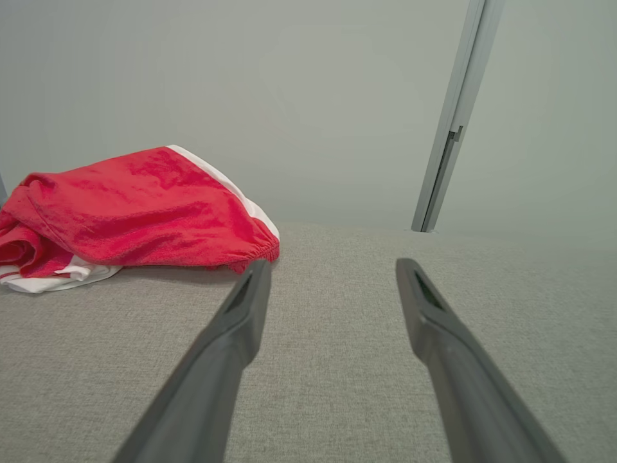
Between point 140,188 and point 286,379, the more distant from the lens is point 140,188.
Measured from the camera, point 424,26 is 579 millimetres away.
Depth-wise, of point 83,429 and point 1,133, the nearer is point 83,429.
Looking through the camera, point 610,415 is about 212 millimetres away.
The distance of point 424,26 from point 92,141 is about 703 millimetres.
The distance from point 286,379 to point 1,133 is 809 millimetres.
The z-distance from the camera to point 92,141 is 682 millimetres.
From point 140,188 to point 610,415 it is 464 millimetres.
